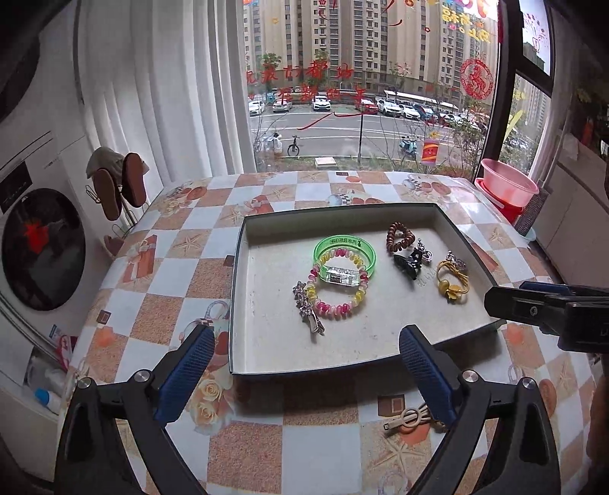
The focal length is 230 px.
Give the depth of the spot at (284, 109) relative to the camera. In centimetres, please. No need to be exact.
96cm.

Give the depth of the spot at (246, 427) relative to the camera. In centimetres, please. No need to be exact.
16cm.

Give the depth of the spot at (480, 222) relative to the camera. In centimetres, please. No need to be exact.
33cm.

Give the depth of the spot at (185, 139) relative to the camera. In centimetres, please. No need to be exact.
80cm.

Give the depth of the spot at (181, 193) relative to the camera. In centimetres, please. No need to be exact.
43cm.

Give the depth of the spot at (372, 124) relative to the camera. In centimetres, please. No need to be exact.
101cm.

